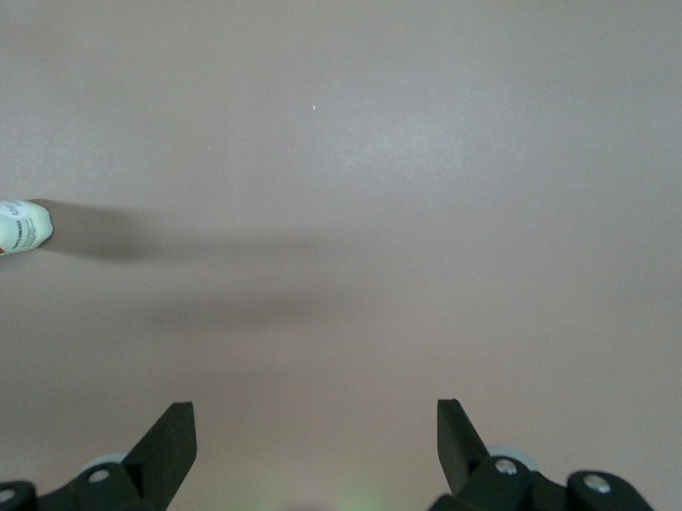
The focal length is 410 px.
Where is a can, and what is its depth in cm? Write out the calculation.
Location: (20, 225)
Edge pixels: (27, 201), (27, 250)
Size in the image = 250 - 201 = 49 px
Physical size ≈ 6.7 cm
Depth = focal length × physical size / size in the image = 410 × 6.7 / 49 = 56.1 cm
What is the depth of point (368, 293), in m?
0.627
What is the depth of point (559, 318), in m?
0.639
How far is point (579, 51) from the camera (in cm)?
57.0
